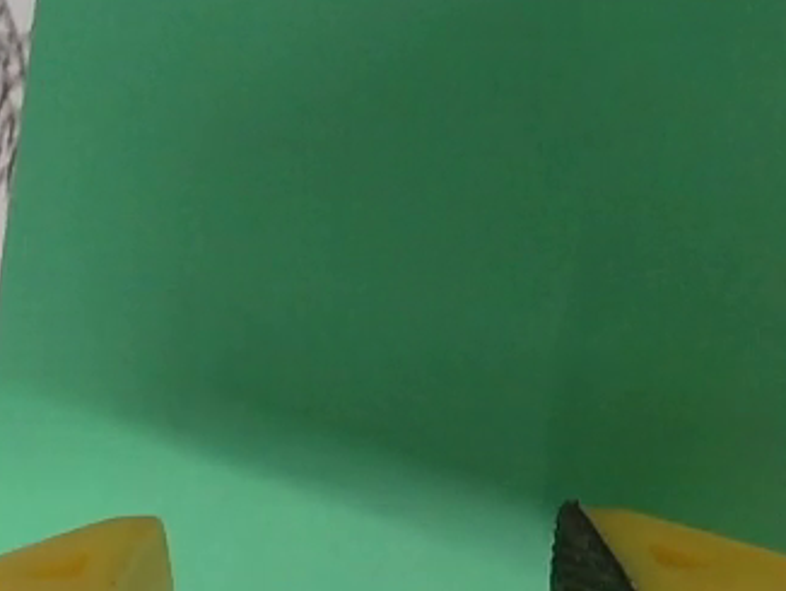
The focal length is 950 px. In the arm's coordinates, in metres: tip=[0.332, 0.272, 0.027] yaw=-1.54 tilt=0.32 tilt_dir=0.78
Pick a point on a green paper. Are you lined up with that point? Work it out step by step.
Green paper: at (538, 3)
Going straight down, the gripper lands at: (393, 484)
Error right in the picture ≈ 0.015 m
Error up in the picture ≈ 0.053 m
Picture right, in the arm's axes = (cos(yaw), sin(yaw)) = (cos(-1.54), sin(-1.54)) = (0.031, -1.000)
Picture up, in the arm's axes = (-sin(yaw), cos(yaw)) = (1.000, 0.031)
Move = error right × picture right + error up × picture up = 0.015 × (0.031, -1.000) + 0.053 × (1.000, 0.031) = (0.053, -0.013) m
New position = tip + move = (0.332, 0.272) + (0.053, -0.013) = (0.385, 0.259) m
Length of the move = √(0.053² + (-0.013)²) = 0.055 m
Lined up (within 0.02 m)? 0.055 ≥ 0.02, so no
